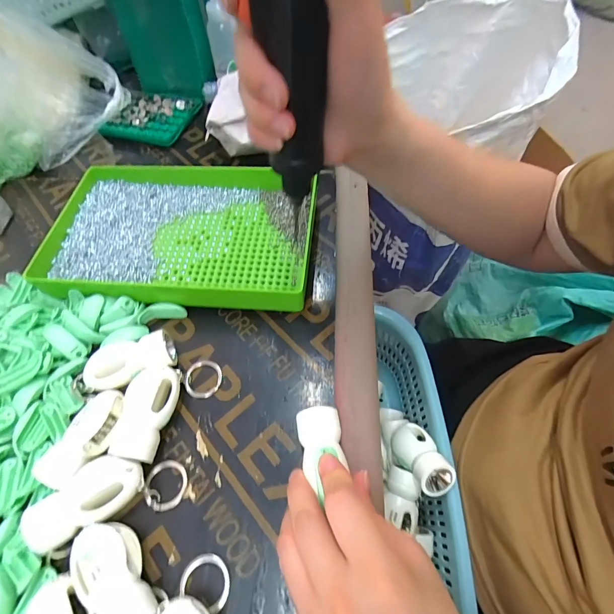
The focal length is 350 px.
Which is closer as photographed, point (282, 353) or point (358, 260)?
point (282, 353)

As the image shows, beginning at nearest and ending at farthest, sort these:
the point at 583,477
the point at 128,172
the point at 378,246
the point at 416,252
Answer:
the point at 583,477
the point at 128,172
the point at 416,252
the point at 378,246

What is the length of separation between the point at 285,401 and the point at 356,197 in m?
0.209

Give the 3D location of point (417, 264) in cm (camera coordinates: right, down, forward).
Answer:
(20.9, -8.0, 66.1)

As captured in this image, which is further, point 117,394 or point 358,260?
point 358,260

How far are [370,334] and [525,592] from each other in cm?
21.6

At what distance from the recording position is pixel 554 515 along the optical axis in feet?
0.842

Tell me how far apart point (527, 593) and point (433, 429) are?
4.96 inches

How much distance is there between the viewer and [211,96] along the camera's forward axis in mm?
471

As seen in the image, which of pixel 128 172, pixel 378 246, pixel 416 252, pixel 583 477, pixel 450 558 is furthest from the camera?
pixel 378 246

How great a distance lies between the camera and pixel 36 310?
30.8 cm

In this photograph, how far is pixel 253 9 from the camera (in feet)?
0.541

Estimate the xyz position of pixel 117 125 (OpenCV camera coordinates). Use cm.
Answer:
(-24.8, -23.7, 45.6)

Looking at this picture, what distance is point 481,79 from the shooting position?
608 millimetres

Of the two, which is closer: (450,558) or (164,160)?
(450,558)

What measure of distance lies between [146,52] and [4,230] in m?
0.279

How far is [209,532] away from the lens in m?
0.230

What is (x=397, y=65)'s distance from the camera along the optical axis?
62.7cm

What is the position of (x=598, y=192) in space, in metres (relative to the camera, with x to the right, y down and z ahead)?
(0.213, -0.084, 0.255)

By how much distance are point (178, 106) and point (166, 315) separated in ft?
1.039

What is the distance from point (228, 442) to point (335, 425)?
0.270 ft

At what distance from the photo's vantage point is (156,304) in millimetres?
305

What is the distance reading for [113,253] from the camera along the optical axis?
32.5cm
